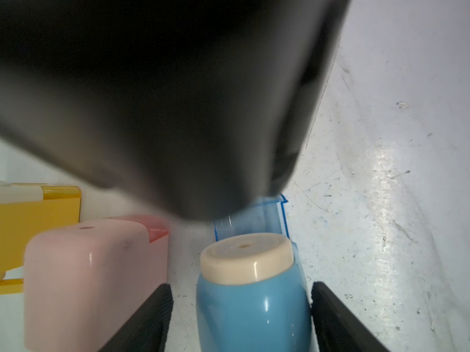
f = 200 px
Measured at the fingertips, my distance to the blue pencil sharpener near x=252, y=305 is 30 mm.
